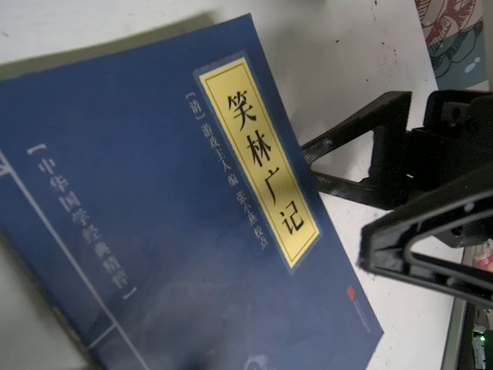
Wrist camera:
What's the distance from my viewpoint to the yellow label?
5.2 inches.
Whats the length of the yellow label
3.5 inches.
Estimate the distance between the camera and the angled navy book.
3.9 inches.
